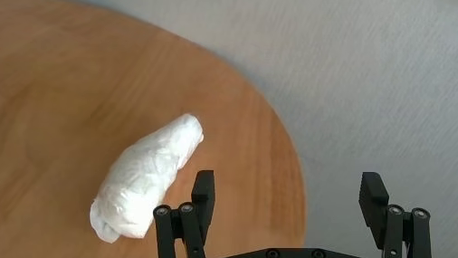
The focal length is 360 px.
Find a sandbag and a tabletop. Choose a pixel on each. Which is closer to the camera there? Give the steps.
Sandbag: pixel (147, 175), depth ≈ 26.6 cm
Tabletop: pixel (55, 93), depth ≈ 37.6 cm
Comparison: 26.6 < 37.6
Answer: sandbag
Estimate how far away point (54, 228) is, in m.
0.255
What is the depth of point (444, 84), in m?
0.512
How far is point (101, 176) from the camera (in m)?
0.307
